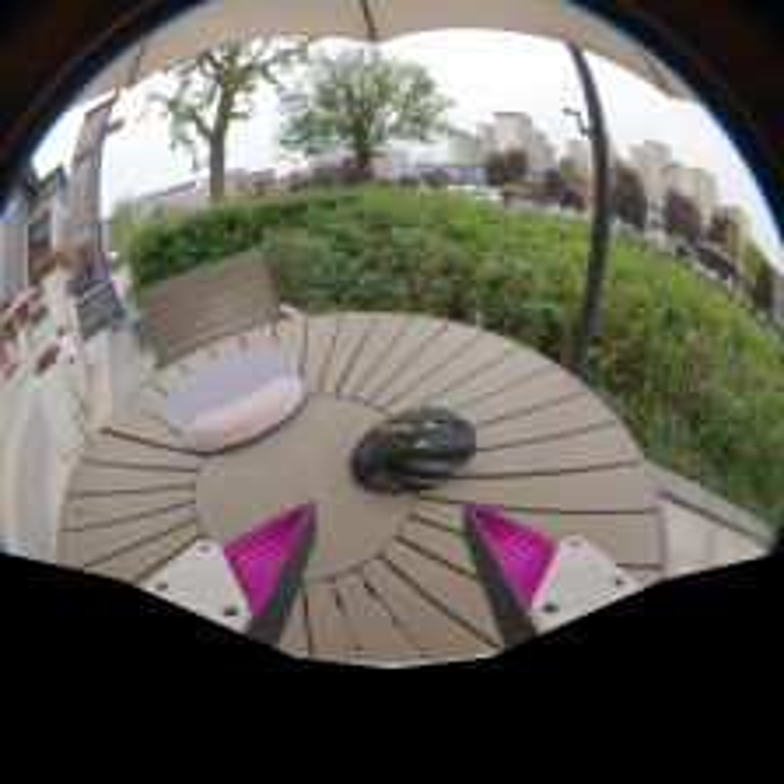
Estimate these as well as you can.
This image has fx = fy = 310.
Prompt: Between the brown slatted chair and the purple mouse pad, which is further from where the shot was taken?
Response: The brown slatted chair.

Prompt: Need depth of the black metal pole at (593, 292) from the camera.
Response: Around 25.9 in.

